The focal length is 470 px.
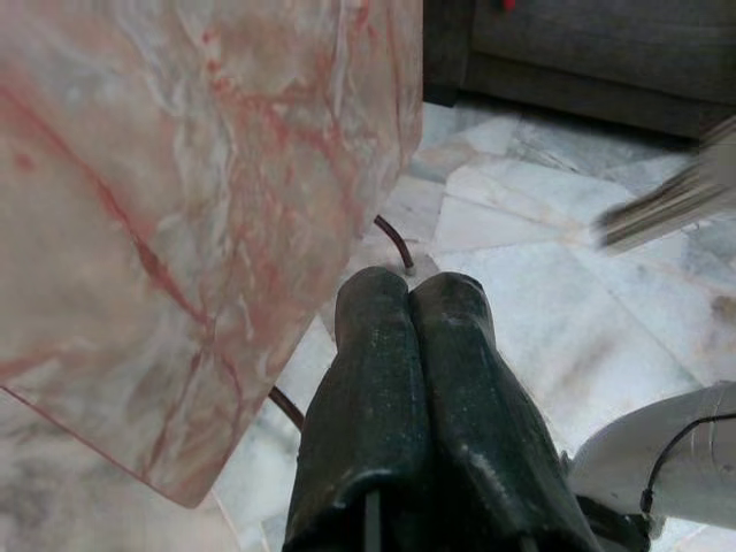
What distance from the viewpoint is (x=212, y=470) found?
605 mm

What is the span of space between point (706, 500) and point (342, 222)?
0.576 m

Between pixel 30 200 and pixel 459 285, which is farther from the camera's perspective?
pixel 30 200

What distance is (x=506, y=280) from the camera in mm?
1112

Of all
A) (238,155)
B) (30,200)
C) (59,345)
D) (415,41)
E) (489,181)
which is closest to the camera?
(30,200)

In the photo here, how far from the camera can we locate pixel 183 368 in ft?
1.633

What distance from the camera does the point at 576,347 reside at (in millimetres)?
989

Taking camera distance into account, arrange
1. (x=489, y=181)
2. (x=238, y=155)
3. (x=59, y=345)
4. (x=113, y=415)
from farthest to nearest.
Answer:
(x=489, y=181), (x=238, y=155), (x=113, y=415), (x=59, y=345)

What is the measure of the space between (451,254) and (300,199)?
61.9 centimetres

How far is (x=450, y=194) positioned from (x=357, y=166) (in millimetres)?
603

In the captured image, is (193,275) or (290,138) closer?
(193,275)

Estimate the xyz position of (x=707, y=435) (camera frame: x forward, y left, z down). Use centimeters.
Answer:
(32.7, -23.9, 11.6)

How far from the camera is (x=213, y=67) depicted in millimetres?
424

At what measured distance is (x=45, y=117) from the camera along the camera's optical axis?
0.303 m

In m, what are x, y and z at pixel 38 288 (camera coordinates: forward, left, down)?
(0.330, 0.230, 0.013)

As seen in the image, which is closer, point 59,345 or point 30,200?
point 30,200

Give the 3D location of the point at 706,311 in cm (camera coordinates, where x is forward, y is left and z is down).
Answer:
(104.1, -76.0, 9.2)

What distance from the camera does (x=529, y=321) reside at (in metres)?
1.035

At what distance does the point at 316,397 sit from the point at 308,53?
1.843 ft

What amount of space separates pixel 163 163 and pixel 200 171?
4.5cm

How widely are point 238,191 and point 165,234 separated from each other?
105 mm

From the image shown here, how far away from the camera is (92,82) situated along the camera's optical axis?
32.5 centimetres

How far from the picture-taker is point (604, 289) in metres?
1.088
